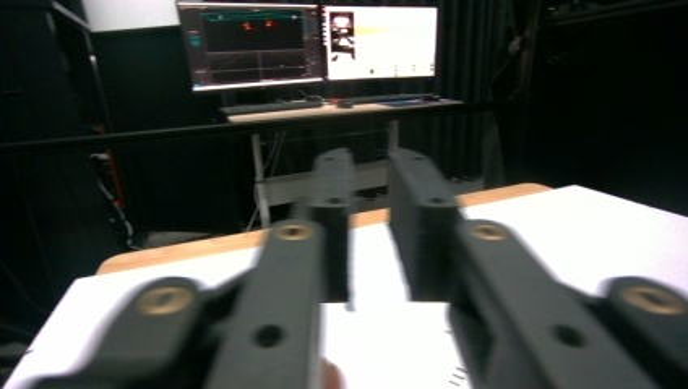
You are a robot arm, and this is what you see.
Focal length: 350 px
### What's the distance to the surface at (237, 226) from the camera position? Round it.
Approx. 2.2 m.

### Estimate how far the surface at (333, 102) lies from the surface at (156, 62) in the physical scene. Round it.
Approx. 1.0 m.

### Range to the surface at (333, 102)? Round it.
Approx. 1.8 m.

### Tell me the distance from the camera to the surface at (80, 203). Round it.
Approx. 1.3 m.

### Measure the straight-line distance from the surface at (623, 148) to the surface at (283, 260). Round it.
Approx. 1.2 m.

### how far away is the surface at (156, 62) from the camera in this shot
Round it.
Approx. 1.8 m.

